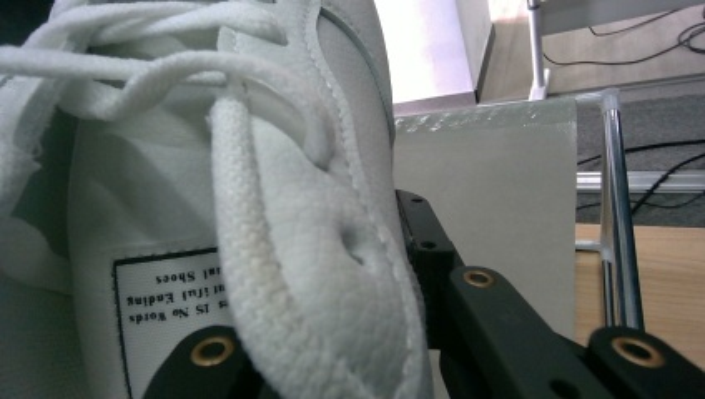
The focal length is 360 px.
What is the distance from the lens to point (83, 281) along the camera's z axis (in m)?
0.089

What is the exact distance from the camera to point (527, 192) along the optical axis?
25.1 cm

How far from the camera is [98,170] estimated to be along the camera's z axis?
8.8cm

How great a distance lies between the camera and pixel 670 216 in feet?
3.635

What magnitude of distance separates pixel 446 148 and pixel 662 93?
158.2 cm

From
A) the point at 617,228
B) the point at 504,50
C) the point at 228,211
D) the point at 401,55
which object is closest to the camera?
the point at 228,211

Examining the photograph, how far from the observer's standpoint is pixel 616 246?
196 mm

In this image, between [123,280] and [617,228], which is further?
[617,228]

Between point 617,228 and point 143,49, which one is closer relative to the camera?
point 143,49

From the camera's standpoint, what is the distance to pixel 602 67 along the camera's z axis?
1635mm

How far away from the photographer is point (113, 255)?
0.287 ft

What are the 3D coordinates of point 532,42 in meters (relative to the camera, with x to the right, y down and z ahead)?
(0.771, -0.668, 1.530)

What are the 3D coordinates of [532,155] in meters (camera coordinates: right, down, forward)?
(0.137, -0.033, 0.273)

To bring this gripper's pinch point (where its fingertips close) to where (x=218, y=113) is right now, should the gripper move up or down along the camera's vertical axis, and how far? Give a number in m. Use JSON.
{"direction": "up", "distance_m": 0.023}

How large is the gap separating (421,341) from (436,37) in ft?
6.128

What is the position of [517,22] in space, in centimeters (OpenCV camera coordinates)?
(102.9, -109.5, 222.6)

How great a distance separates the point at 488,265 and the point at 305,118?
18.7 cm

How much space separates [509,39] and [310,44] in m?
2.435

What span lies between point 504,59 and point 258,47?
7.304 feet

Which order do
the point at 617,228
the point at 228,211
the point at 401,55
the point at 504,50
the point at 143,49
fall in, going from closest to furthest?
the point at 228,211
the point at 143,49
the point at 617,228
the point at 401,55
the point at 504,50

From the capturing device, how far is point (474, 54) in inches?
72.60

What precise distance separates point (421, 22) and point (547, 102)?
1.575m

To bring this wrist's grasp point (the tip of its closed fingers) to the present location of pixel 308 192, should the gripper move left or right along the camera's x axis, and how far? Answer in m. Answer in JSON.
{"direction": "left", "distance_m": 0.017}

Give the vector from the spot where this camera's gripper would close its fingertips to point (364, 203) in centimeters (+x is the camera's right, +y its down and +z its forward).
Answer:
(-0.6, -0.6, -4.0)

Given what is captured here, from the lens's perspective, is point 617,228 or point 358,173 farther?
point 617,228

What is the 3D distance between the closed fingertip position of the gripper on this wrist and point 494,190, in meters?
0.179

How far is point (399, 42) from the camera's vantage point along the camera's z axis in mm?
1787
